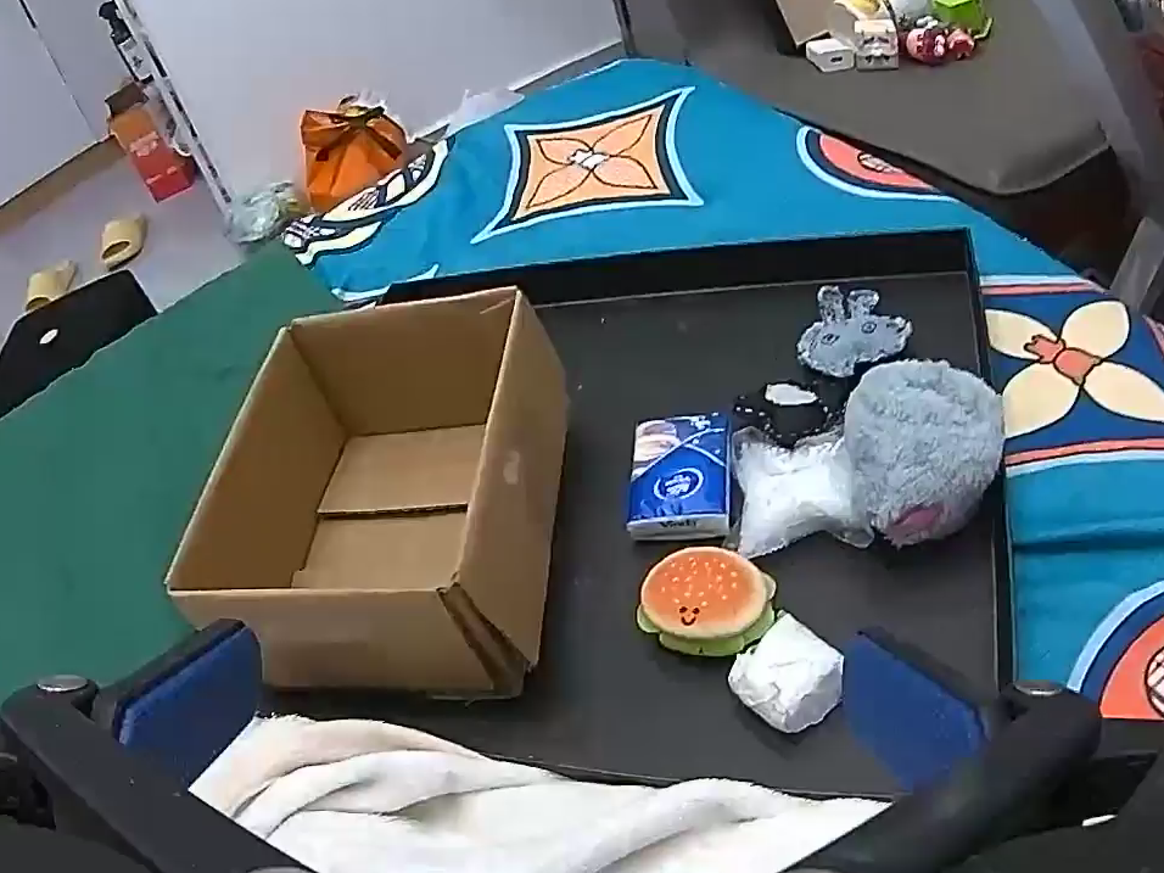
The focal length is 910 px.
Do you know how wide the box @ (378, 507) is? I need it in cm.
17.7 centimetres

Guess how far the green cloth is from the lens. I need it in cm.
63.4 centimetres

